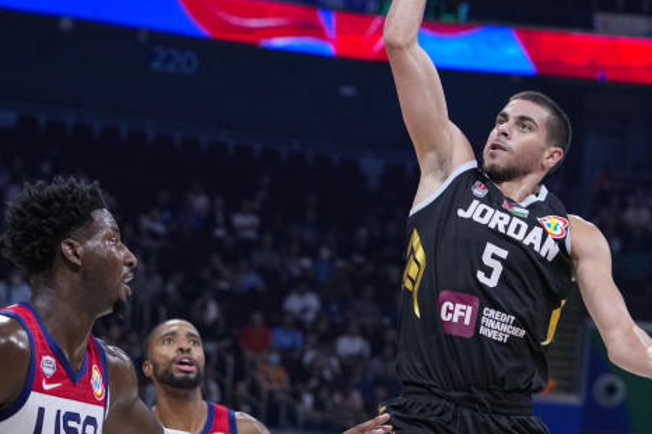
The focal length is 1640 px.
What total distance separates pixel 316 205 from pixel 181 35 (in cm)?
440

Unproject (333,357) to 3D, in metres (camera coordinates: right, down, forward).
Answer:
(0.12, 2.22, 25.95)

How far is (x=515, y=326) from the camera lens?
5.51m

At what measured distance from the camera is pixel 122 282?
14.9 feet

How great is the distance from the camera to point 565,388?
28402 millimetres

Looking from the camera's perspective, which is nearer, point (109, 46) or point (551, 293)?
point (551, 293)

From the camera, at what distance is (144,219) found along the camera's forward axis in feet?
90.8

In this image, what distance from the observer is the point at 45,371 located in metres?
4.28

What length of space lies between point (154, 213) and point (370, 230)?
4284mm

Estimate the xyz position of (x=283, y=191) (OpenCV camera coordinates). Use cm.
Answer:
(-79, -48, 3056)

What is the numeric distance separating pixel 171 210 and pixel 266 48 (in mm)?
4636

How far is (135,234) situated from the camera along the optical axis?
27604 mm

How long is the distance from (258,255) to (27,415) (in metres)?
23.9

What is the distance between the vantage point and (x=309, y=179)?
102 ft

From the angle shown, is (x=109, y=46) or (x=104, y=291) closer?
(x=104, y=291)

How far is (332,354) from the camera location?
26.2m

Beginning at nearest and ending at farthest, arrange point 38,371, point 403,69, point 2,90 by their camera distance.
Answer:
1. point 38,371
2. point 403,69
3. point 2,90

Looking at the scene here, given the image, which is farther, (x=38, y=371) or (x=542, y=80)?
(x=542, y=80)

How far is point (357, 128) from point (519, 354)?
91.2ft

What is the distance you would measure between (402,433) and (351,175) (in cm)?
2620

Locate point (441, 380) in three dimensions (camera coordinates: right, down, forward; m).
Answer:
(0.39, 0.54, 5.47)

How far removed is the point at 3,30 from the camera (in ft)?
103

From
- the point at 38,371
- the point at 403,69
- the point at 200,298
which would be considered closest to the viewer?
the point at 38,371
